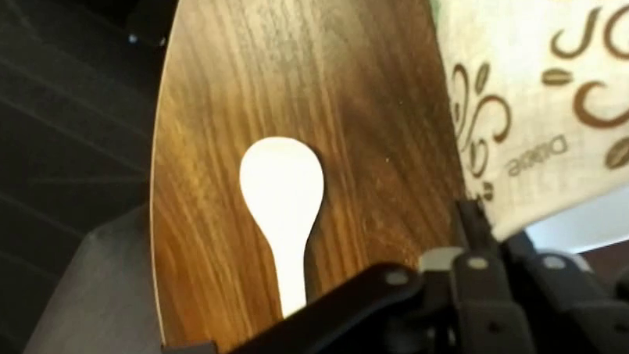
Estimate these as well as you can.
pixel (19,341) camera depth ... 59.5 inches
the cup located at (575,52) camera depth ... 5.2 inches
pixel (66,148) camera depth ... 54.7 inches
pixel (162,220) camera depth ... 11.1 inches
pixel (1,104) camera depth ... 54.3 inches
